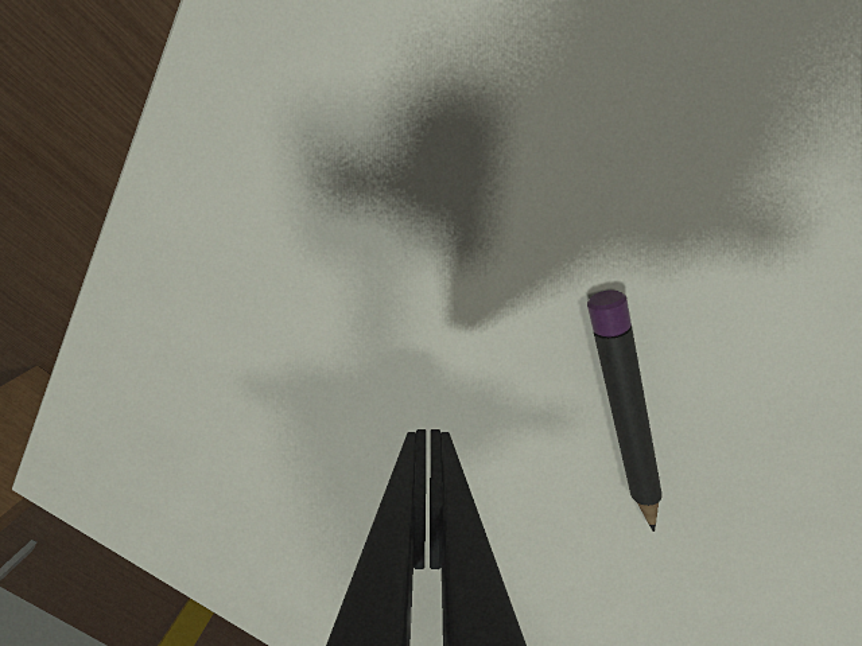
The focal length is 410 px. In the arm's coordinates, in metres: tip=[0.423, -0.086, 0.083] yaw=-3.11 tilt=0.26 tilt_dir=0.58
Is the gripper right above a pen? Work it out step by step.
Pen: pixel (626, 397)
Going straight down, the gripper lands at: (463, 336)
Gap right in the image ≈ 0.054 m
Gap up in the image ≈ -0.009 m
Image right, in the arm's axes = (cos(yaw), sin(yaw)) = (cos(-3.11), sin(-3.11)) = (-1.000, -0.032)
Image up, in the arm's axes = (-sin(yaw), cos(yaw)) = (0.032, -1.000)
Move = gap right × image right + gap up × image up = 0.054 × (-1.000, -0.032) + (-0.009) × (0.032, -1.000) = (-0.054, 0.007) m
Target = tip + move = (0.423, -0.086) + (-0.054, 0.007) = (0.369, -0.079) m
Distance to move = √((-0.054)² + 0.007²) = 0.054 m
Lined up (within 0.02 m)? 0.054 ≥ 0.02, so no
